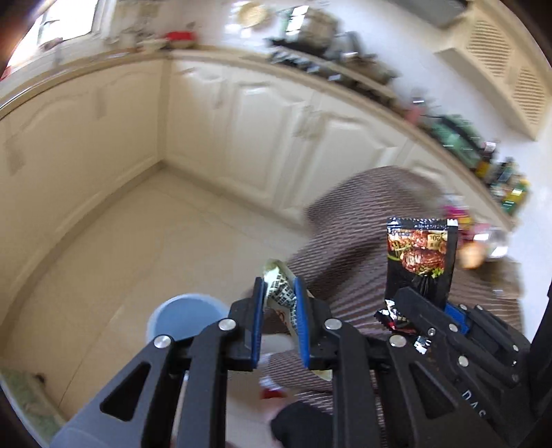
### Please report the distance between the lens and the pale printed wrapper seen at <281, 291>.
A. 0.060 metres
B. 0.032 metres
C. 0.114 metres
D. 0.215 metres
C. 0.114 metres

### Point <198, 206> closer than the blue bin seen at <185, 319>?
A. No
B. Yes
A. No

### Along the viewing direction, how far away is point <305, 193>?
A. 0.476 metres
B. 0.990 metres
B. 0.990 metres

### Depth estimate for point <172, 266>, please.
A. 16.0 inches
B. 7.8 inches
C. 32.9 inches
C. 32.9 inches

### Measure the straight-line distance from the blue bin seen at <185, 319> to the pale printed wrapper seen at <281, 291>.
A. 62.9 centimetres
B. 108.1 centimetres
A. 62.9 centimetres

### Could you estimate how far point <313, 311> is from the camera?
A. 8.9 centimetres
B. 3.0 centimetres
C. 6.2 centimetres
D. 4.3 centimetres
A. 8.9 centimetres

